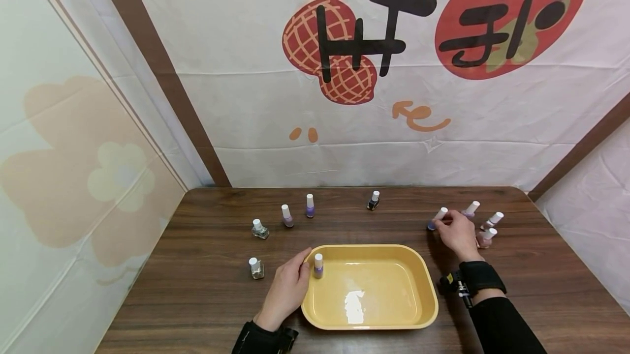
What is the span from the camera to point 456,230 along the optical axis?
19.17 inches

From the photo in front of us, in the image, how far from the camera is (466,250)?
45.0 centimetres

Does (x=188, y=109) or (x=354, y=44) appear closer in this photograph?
(x=354, y=44)

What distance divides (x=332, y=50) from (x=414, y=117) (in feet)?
0.819

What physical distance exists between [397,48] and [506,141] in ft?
1.321

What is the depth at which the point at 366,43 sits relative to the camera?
16.74 inches

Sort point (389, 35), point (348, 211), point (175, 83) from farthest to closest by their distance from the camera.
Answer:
point (348, 211) → point (175, 83) → point (389, 35)

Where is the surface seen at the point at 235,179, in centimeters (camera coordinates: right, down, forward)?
(-26.1, 1.2, 68.0)

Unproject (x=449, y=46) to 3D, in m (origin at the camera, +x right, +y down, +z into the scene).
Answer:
(0.227, -0.267, 0.436)

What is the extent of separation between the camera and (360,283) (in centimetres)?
49.8

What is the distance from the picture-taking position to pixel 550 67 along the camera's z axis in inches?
18.47

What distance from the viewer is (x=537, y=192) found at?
0.739 meters

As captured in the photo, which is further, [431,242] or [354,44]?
[431,242]

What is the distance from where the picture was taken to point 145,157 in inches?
21.20

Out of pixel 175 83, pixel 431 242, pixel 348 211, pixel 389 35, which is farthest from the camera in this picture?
pixel 348 211

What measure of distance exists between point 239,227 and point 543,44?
2.525 feet

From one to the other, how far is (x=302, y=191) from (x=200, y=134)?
0.316m

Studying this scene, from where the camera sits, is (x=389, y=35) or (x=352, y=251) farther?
(x=352, y=251)

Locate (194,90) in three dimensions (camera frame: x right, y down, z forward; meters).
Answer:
(-0.259, -0.189, 0.465)

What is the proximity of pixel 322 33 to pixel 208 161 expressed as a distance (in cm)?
44.5

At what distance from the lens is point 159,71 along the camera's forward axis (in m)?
0.444

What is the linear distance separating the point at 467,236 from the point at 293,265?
346mm

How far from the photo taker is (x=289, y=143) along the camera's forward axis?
1.880ft
